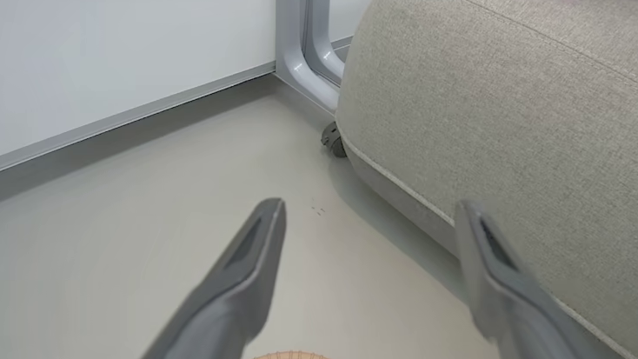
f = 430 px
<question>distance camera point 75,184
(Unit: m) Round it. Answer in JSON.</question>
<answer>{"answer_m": 0.60}</answer>
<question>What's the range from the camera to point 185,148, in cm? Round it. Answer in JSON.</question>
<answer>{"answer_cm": 67}</answer>
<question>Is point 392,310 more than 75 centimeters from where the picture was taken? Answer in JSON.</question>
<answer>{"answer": false}</answer>
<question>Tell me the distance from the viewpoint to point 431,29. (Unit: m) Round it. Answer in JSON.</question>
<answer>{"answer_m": 0.40}</answer>
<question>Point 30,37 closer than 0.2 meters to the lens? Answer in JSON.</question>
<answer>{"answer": false}</answer>
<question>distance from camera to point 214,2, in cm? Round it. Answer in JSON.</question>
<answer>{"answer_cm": 60}</answer>
